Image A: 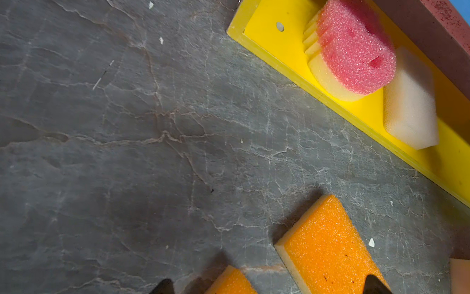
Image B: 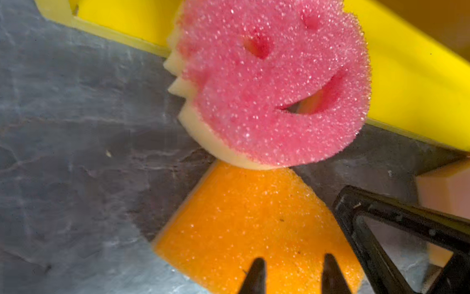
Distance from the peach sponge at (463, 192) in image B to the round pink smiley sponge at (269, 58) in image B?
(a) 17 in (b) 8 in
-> (b)
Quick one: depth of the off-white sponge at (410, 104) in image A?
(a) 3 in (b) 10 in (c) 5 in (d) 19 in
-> (b)
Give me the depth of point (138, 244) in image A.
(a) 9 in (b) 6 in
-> (b)
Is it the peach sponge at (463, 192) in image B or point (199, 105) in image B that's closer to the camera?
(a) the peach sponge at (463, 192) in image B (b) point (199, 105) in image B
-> (b)
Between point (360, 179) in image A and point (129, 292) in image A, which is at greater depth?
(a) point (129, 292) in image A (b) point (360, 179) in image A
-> (b)
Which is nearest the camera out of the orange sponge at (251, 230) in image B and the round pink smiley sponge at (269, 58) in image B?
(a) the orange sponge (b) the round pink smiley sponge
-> (b)
